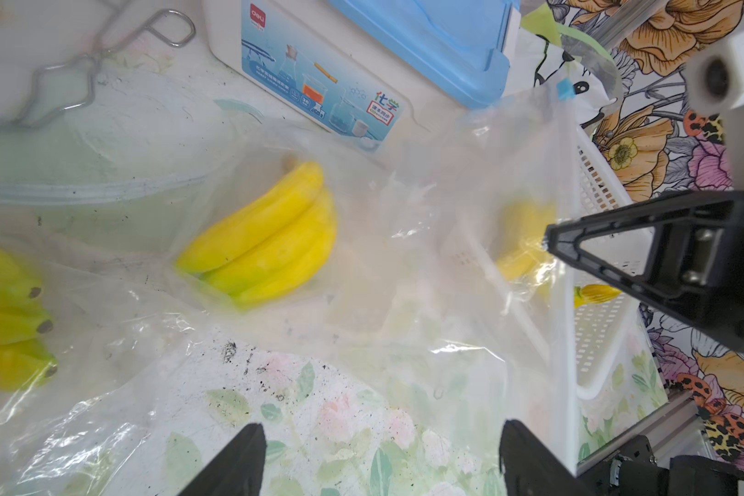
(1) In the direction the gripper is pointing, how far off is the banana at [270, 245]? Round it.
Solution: 20 centimeters
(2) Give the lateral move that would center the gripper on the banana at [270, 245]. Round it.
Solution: left 11 centimeters
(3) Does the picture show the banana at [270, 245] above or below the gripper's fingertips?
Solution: above
